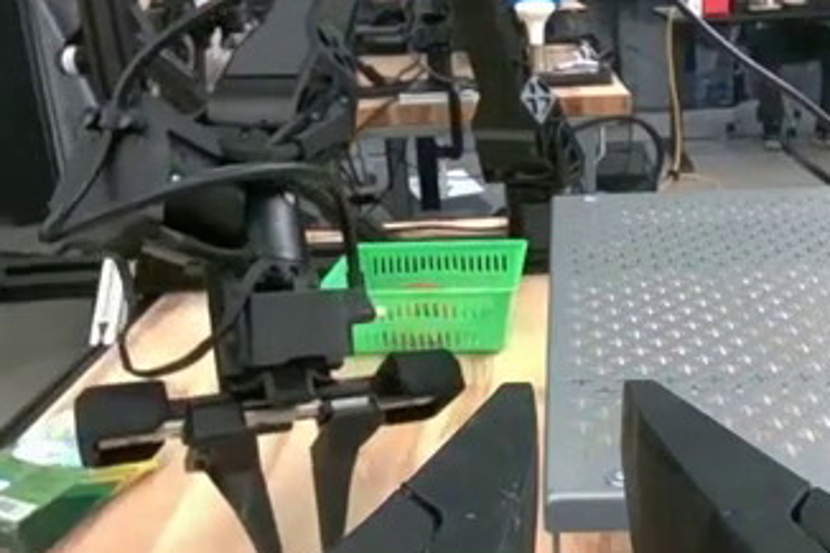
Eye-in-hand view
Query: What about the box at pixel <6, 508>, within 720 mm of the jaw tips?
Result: Yes.
